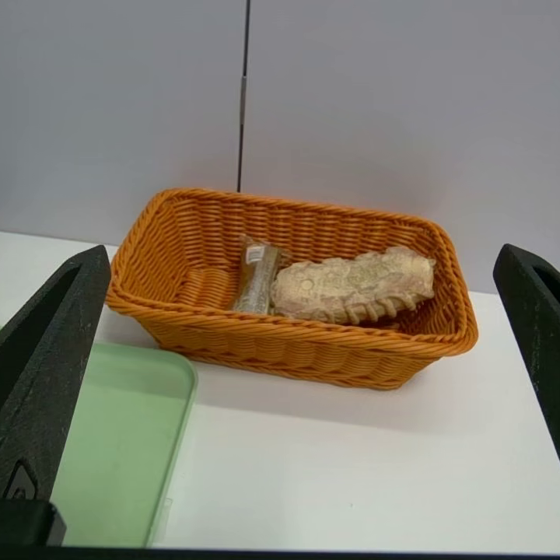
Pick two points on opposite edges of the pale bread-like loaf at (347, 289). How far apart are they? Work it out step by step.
Physical size ≈ 14.2 cm
Opposite edges: (273, 302), (433, 276)
Apparent size = √((433 - 273)² + (302 - 276)²) = 162 px
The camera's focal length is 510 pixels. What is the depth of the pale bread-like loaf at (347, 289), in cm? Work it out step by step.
Distance = focal length · physical size / apparent size = 510 · 14.2 / 162 = 44.7 cm
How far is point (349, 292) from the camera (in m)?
0.45
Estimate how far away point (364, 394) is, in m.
0.44
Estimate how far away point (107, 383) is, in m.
0.43
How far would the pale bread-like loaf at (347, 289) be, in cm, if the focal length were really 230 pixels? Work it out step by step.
Distance = focal length · physical size / apparent size = 230 · 14.2 / 162 = 20.2 cm
